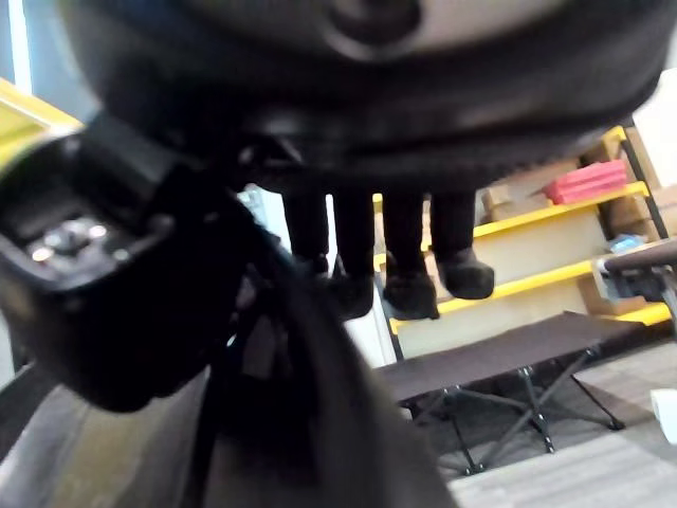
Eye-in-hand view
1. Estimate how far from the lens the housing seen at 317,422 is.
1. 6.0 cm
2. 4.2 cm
1
